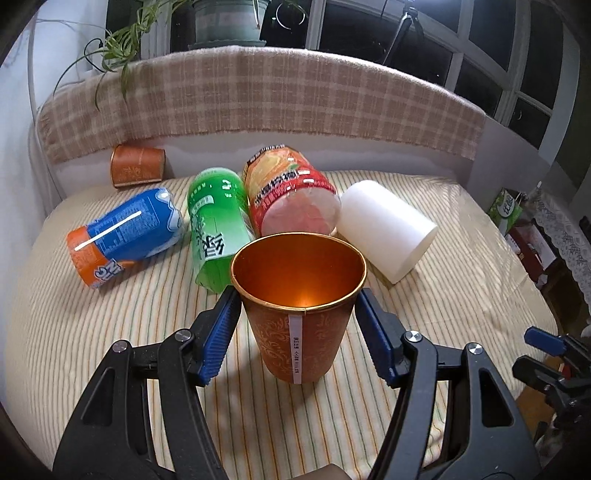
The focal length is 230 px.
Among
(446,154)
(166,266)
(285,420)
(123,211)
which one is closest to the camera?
(285,420)

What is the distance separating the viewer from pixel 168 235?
0.195 meters

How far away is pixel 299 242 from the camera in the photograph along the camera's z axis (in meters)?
0.144

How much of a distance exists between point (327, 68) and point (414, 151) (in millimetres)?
242

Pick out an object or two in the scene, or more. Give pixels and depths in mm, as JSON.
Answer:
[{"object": "plaid-draped headboard", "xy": [258, 99], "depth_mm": 280}, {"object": "red-labelled bottle", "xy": [291, 192], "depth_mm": 180}, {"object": "blue-and-orange bottle", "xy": [125, 236], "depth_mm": 163}, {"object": "orange cup", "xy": [299, 314], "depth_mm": 86}, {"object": "green bottle", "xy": [214, 217], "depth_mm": 179}, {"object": "white cylinder", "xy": [384, 230], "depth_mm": 192}]

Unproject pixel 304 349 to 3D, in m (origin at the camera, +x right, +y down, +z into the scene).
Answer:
(0.004, 0.058, 0.102)

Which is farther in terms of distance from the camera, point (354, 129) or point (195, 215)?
point (354, 129)

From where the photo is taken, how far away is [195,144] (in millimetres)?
306

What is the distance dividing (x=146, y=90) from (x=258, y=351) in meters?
0.353

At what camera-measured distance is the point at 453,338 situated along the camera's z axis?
175mm

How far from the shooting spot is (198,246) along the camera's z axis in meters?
0.169

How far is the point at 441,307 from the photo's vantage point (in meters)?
0.201

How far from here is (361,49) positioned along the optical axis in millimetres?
800

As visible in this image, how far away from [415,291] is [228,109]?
33.5 centimetres

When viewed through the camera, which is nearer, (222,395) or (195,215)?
(222,395)

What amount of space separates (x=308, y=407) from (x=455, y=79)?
1601mm

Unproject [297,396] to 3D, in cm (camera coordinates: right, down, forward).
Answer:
(0.0, 12.0, 13.7)

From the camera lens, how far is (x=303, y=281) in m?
0.149
